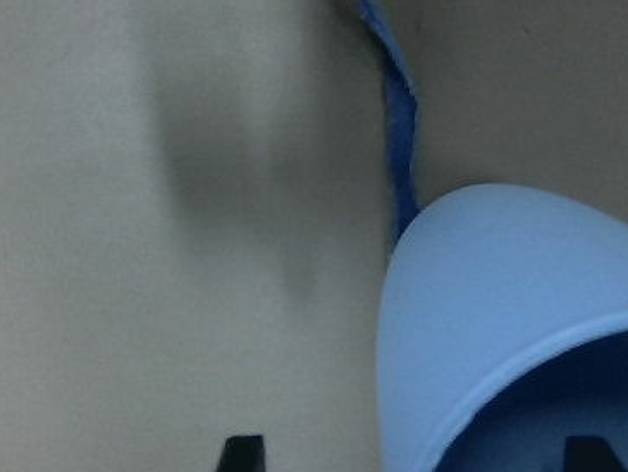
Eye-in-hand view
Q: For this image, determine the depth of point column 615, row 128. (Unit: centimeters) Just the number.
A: 21.0
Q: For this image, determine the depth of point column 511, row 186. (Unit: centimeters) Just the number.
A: 20.9
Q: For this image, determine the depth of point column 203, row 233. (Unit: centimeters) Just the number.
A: 21.6
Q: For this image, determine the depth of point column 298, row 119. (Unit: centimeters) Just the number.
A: 20.6
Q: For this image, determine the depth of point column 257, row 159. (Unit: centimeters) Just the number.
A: 20.9
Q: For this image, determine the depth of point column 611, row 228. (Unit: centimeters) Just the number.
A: 17.3
